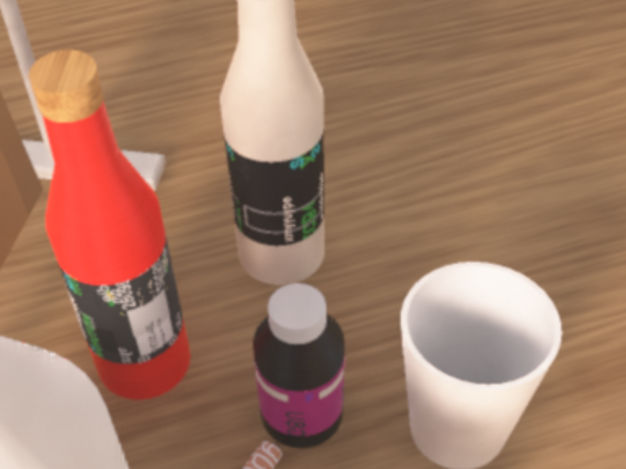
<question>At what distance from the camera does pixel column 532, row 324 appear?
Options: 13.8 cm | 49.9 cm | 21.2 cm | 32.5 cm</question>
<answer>49.9 cm</answer>
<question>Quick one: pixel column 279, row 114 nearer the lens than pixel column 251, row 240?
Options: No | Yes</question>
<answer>Yes</answer>
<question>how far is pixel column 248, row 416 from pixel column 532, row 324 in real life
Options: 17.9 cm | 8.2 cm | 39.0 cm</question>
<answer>17.9 cm</answer>
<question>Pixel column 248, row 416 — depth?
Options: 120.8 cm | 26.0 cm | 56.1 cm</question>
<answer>56.1 cm</answer>
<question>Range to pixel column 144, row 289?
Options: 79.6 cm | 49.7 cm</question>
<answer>49.7 cm</answer>
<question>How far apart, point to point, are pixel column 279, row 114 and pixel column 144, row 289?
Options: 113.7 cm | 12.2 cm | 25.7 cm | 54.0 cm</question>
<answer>12.2 cm</answer>
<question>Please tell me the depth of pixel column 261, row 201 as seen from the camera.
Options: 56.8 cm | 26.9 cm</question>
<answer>56.8 cm</answer>
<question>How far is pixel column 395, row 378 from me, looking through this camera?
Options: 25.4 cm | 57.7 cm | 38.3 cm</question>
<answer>57.7 cm</answer>
